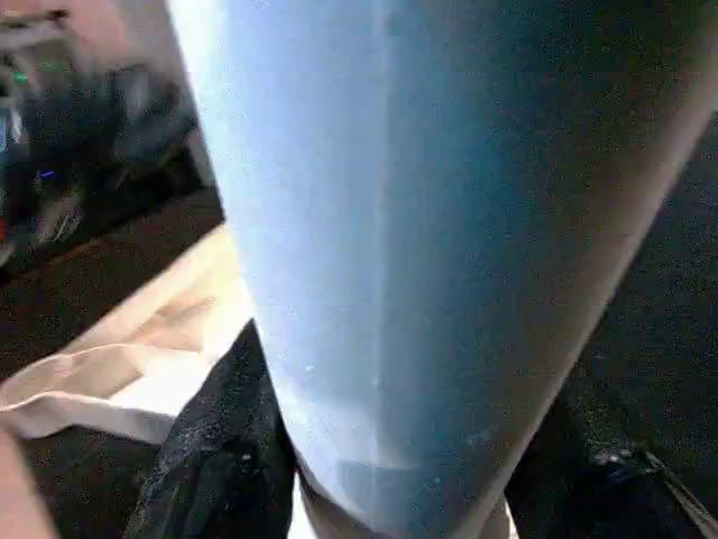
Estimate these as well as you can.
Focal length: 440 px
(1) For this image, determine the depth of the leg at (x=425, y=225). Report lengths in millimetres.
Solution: It's roughly 41 millimetres from the lens.
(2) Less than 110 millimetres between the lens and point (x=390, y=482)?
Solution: Yes
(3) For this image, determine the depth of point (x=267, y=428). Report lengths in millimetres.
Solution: Roughly 68 millimetres from the viewpoint.
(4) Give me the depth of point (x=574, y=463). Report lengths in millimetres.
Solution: Roughly 65 millimetres from the viewpoint.
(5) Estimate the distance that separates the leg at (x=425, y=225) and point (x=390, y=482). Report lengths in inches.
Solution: Roughly 1.7 inches in a straight line.
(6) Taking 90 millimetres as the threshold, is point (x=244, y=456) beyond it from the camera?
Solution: No
